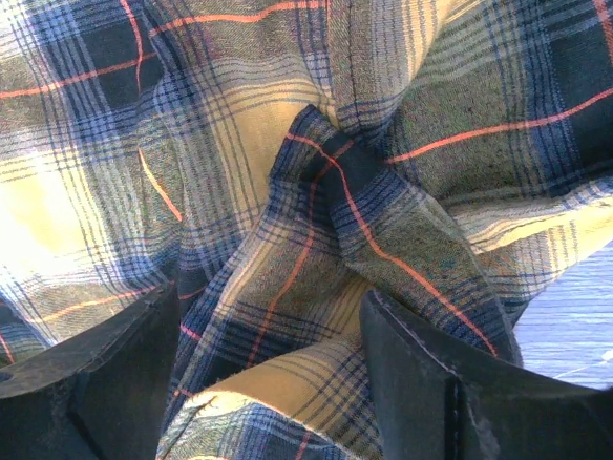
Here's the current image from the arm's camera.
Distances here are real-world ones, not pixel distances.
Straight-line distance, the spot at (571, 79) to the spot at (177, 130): 0.120 m.
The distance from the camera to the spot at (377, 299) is 0.130 m.
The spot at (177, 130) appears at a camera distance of 0.154 m.
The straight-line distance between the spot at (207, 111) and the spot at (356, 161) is 0.053 m.
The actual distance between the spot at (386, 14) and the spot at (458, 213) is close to 0.071 m.
